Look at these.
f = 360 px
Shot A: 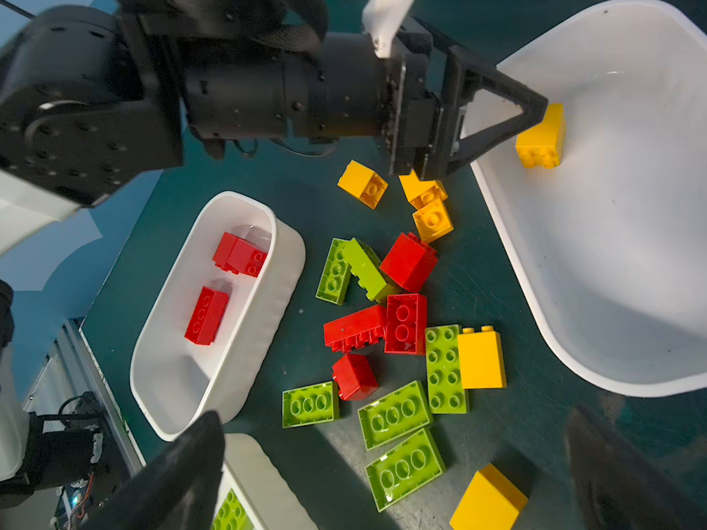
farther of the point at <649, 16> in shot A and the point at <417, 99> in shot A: point at <649, 16> in shot A
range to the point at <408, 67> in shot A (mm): 175
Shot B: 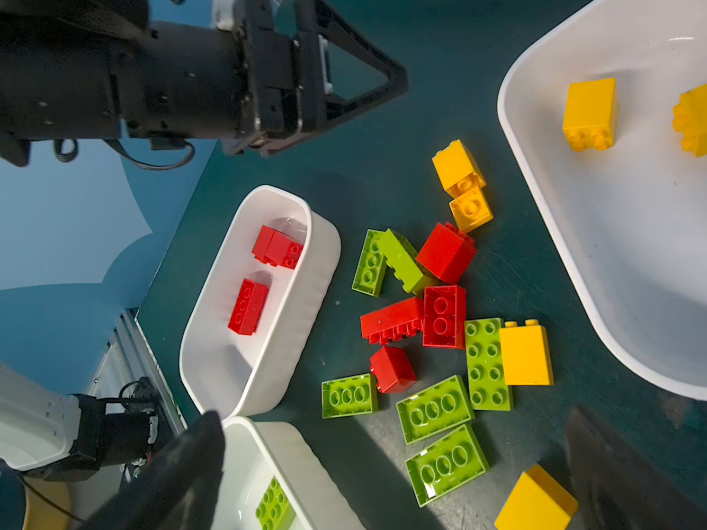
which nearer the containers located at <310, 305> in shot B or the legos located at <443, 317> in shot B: legos
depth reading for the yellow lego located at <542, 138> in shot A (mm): 270
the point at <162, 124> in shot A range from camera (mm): 170
